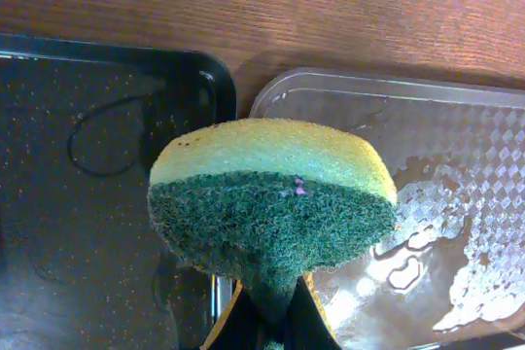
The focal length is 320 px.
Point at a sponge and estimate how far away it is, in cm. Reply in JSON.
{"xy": [271, 192], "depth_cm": 7.0}
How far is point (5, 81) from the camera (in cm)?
19.3
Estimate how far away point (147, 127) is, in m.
0.223
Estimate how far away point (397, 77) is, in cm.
27.0
